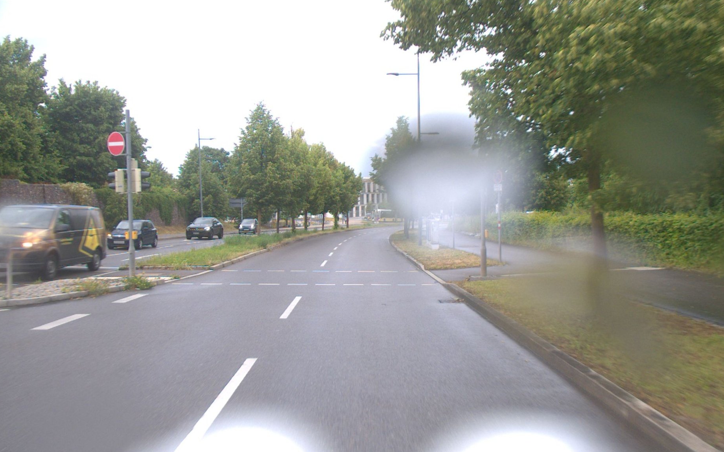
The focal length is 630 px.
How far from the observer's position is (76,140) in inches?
2107

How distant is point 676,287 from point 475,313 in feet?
14.6

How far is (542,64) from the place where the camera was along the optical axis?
7.64 meters

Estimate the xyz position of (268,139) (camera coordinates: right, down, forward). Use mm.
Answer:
(-5488, -4864, 37503)

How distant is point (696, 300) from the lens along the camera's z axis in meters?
10.6

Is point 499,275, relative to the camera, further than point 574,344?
Yes

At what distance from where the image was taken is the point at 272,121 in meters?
38.5

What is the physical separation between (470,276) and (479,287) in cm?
191

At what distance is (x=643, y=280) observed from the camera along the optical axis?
45.9 feet

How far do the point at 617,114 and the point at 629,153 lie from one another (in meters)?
1.00

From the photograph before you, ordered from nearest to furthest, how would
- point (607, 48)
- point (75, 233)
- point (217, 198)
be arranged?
point (607, 48)
point (75, 233)
point (217, 198)

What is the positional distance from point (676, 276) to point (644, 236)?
447 cm

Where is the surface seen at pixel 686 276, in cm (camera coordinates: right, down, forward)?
(738, 109, 1430)

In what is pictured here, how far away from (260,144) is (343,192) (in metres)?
34.6

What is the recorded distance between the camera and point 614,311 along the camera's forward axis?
8.85 metres

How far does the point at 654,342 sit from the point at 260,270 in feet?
46.1

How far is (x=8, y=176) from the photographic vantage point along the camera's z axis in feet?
141

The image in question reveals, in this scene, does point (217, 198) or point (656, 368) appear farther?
point (217, 198)

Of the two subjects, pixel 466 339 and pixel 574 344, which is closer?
pixel 574 344

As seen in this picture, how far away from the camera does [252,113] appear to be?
3819 centimetres

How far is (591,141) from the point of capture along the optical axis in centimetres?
661

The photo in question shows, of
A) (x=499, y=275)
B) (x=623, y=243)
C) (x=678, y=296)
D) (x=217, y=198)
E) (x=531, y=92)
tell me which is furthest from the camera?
(x=217, y=198)

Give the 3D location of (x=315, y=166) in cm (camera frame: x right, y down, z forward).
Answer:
(-405, -496, 5504)
